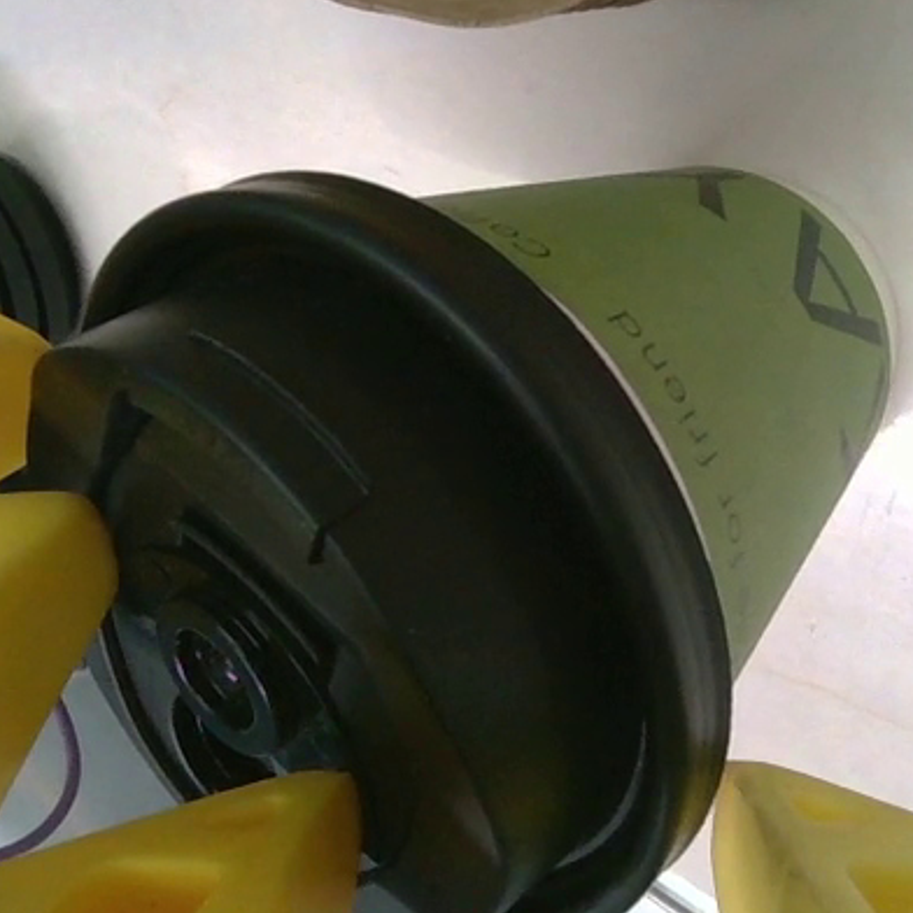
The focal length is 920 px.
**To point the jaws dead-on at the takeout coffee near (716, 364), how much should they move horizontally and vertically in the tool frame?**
1.9 centimeters to the right / 3.8 centimeters up

